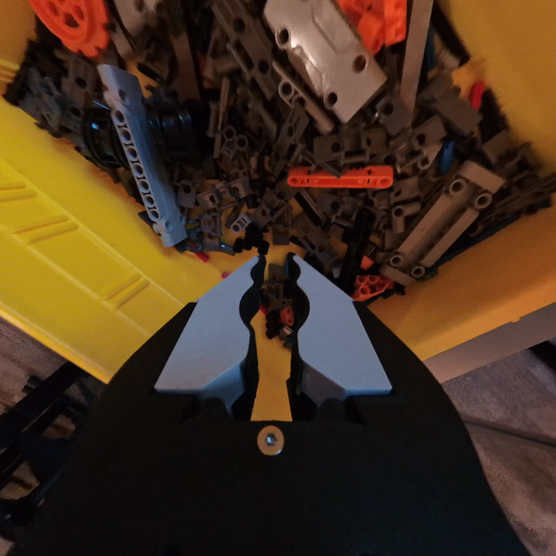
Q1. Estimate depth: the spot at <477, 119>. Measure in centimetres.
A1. Estimated at 11 centimetres.

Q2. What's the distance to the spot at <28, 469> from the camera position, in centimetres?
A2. Depth: 219 centimetres.

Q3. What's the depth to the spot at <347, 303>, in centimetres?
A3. That's 9 centimetres.

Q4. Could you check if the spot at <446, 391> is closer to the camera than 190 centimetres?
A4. Yes.

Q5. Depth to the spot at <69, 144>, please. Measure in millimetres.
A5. 151 millimetres from the camera.

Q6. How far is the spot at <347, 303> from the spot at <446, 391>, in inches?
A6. Around 56 inches, point to point.

